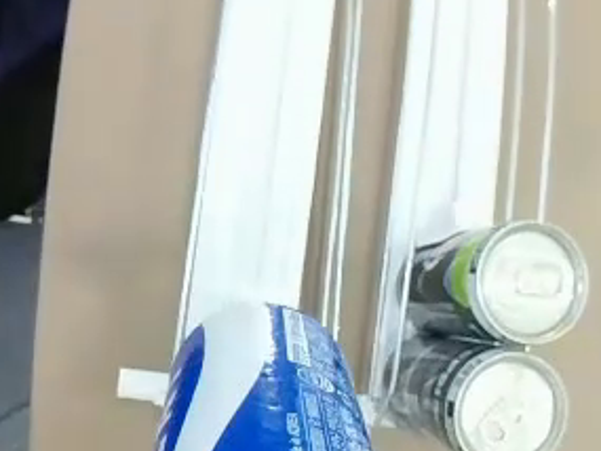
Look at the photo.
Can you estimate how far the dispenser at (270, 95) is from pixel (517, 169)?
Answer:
16.6 cm.
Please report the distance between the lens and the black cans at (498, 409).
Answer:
31.9 cm.
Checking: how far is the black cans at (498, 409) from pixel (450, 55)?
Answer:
25.3 cm.
